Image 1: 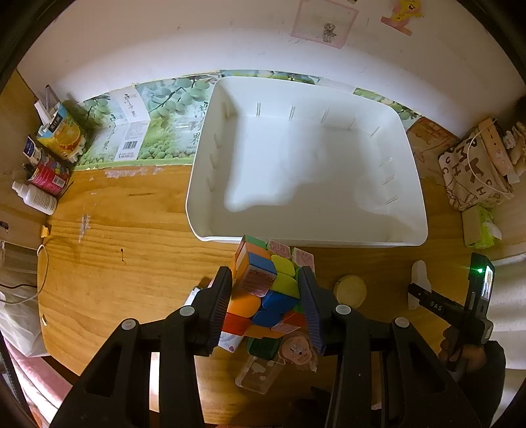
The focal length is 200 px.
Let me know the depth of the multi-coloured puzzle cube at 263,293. 10.7 cm.
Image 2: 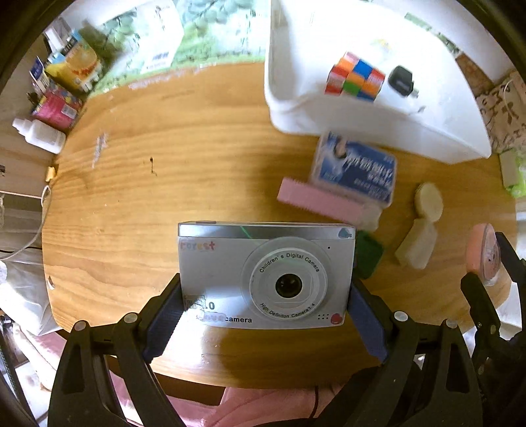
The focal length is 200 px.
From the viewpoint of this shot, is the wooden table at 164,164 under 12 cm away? No.
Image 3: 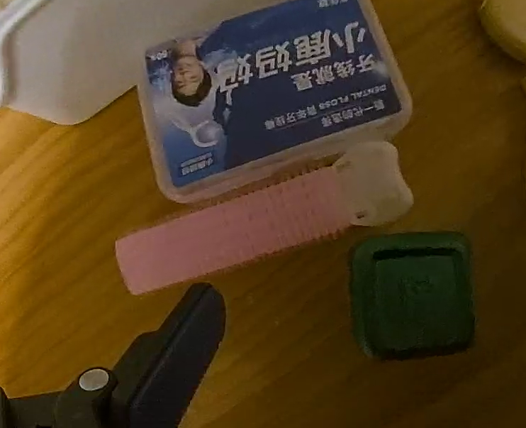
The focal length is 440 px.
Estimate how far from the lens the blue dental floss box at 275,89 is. Looks like 13.7 cm.
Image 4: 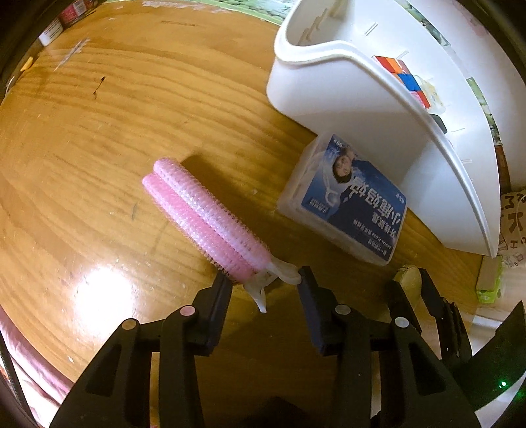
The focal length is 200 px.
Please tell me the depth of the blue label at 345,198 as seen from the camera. Somewhere near 11.0 cm.
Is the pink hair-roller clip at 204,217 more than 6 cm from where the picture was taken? Yes.
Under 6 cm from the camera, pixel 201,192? No.
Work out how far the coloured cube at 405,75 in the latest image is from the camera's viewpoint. The camera is 10.7 cm from the coloured cube at 405,75 in the latest image.
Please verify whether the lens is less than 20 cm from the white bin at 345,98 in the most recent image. Yes.
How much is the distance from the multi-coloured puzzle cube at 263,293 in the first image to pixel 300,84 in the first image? roughly 29.5 cm
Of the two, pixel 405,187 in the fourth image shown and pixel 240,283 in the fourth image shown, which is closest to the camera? Pixel 240,283 in the fourth image shown is the nearer one.
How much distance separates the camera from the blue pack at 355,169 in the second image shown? Looks like 17.5 cm.
